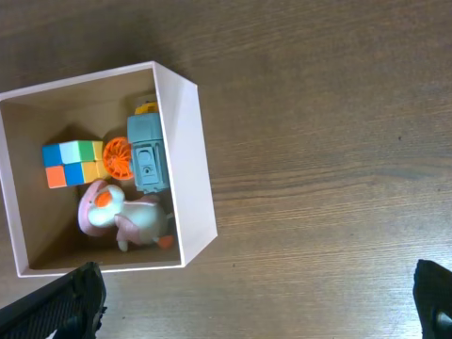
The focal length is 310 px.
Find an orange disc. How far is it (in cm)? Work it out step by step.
Location: (118, 150)
Opposite edges: (115, 138), (119, 179)
Apparent span = sqrt((119 - 115)^2 + (179 - 138)^2) = 41 px
True span: about 5.0 cm
Distance from the camera = focal length * true span / apparent span = 310 * 5.0 / 41 = 37.8 cm
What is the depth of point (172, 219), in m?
0.377
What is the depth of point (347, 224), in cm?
34.6
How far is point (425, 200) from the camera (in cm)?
32.9
